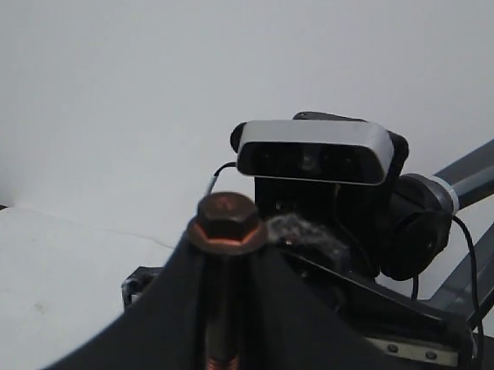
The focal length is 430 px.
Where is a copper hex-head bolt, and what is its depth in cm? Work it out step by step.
Position in the image: (227, 226)
Edge pixels: (189, 223), (264, 223)
Size in the image = 264 - 189 = 75 px
Real size ≈ 1.8 cm
Depth = focal length * real size / size in the image = 430 * 1.8 / 75 = 10.3 cm
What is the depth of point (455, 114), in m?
0.533
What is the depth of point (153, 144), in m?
0.648
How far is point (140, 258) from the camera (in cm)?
70.7
